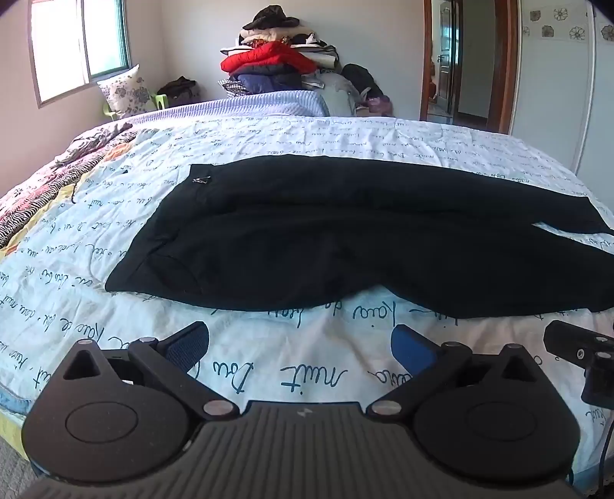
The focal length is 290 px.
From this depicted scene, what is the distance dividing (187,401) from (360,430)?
0.136 ft

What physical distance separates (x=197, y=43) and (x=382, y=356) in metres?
3.24

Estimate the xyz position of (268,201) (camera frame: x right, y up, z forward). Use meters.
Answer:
(-0.047, 0.072, 0.369)

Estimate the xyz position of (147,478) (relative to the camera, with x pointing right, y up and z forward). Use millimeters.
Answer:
(-28, -41, 34)

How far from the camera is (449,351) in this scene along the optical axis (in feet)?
0.28

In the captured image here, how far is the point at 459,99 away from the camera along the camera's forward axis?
3.32m

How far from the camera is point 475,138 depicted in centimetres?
64.1

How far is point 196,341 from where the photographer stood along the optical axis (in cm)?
12.3

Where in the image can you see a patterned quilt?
(46,184)

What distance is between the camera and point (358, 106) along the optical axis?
2.10 meters

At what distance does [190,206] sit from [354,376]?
12.11 inches

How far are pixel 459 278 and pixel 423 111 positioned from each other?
2.70 m

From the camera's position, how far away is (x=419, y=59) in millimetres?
2002

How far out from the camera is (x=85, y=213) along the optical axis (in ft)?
1.35

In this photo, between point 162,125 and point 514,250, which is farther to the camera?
point 162,125

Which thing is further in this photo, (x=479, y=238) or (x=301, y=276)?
(x=479, y=238)

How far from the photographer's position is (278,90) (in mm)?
1745

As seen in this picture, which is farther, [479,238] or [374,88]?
[374,88]
